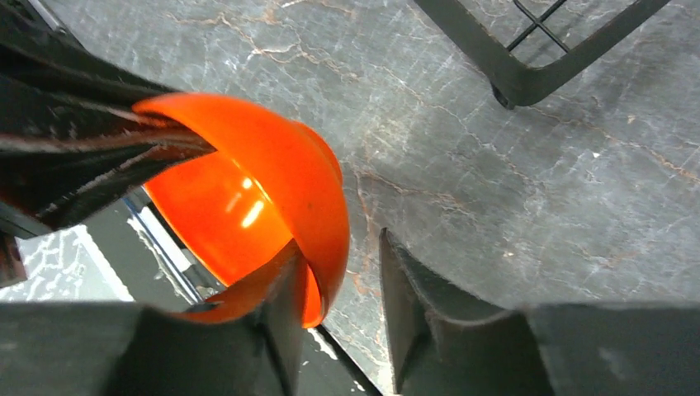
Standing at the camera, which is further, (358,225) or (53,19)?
(53,19)

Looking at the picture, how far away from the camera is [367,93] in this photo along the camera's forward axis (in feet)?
0.786

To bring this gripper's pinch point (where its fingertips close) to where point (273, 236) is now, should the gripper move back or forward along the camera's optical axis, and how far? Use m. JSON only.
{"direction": "forward", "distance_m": 0.039}

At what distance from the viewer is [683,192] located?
0.179 metres

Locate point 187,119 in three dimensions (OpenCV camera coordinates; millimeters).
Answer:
(-52, -26, 114)

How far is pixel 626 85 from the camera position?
0.188 metres

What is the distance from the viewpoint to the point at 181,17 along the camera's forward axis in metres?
0.300

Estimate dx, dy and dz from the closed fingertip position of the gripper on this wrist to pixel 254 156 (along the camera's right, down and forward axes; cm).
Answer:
(-2.8, -3.0, -3.8)

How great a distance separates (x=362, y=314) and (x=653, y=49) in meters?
0.222

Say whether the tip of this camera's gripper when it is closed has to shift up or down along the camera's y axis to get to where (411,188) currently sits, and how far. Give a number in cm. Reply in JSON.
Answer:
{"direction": "up", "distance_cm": 2.4}

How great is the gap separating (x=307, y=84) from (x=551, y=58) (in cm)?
15.5

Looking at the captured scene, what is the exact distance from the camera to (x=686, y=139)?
7.06 inches

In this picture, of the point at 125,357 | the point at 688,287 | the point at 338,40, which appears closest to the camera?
the point at 125,357

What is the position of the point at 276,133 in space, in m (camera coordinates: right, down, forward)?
(-0.025, -0.023, 0.124)

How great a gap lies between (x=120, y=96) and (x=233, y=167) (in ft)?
0.224

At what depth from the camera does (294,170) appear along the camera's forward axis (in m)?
0.119

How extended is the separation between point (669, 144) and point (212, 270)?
0.802 ft

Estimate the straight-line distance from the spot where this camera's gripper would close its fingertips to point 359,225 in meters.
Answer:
0.091

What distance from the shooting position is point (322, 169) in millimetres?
130

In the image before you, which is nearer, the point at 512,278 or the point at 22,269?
the point at 22,269

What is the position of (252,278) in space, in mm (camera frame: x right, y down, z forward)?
(-26, 21, 96)

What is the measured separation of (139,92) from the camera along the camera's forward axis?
13.1 centimetres

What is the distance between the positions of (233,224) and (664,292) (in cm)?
22.6

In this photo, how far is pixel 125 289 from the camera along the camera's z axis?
0.310 metres

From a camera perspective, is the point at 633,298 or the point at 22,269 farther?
the point at 633,298

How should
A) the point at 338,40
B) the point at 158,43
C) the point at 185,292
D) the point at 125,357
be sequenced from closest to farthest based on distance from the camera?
the point at 125,357 → the point at 338,40 → the point at 185,292 → the point at 158,43

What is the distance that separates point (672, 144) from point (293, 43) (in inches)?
9.34
